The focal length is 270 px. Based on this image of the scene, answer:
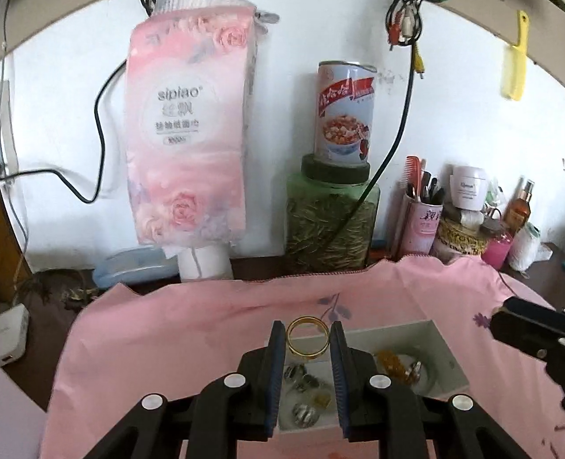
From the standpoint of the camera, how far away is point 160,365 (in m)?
0.252

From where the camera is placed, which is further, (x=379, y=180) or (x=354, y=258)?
(x=379, y=180)

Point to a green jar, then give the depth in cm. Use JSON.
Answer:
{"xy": [333, 221], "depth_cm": 32.2}

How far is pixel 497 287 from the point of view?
0.343 m

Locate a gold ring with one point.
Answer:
(305, 336)

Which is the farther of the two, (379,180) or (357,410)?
(379,180)

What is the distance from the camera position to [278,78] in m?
0.315

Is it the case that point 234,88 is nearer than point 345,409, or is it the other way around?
point 345,409

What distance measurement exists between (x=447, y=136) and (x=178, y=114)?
0.392 m

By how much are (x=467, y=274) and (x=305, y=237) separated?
0.915ft

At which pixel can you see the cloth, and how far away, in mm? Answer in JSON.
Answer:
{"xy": [173, 349], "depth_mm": 272}

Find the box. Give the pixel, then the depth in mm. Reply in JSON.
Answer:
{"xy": [444, 349], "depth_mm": 227}

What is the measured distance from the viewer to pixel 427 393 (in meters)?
0.216

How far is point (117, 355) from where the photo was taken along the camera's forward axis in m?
0.252

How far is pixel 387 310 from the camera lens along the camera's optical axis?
33.1 centimetres

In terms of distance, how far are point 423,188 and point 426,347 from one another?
22.5 centimetres

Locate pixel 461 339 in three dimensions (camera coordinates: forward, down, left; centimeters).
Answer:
(27.5, 13.8, -23.0)

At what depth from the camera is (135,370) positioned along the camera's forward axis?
24.2 cm

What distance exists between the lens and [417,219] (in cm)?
37.2

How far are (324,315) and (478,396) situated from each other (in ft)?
0.716

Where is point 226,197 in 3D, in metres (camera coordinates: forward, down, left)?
(0.279, -0.033, 0.059)
